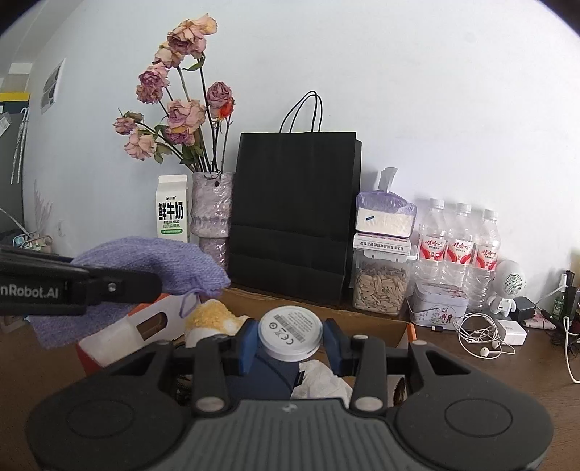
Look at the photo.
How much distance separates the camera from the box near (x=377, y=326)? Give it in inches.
about 12.7 in
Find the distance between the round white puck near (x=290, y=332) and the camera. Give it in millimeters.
about 145 mm
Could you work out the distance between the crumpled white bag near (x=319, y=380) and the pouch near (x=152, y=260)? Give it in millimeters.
about 206 mm
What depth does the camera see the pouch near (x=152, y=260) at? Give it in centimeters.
about 14.6 cm
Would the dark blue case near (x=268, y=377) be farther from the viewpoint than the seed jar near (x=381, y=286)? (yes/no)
no
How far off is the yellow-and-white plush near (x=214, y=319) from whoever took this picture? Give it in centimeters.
about 27.2 cm
